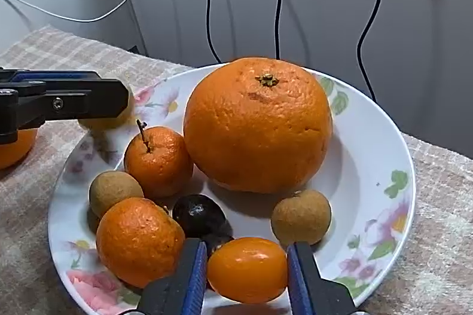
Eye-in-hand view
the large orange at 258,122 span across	6.9 centimeters.
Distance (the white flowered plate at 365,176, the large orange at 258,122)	5.9 centimeters.
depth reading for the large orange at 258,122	15.5 centimeters.
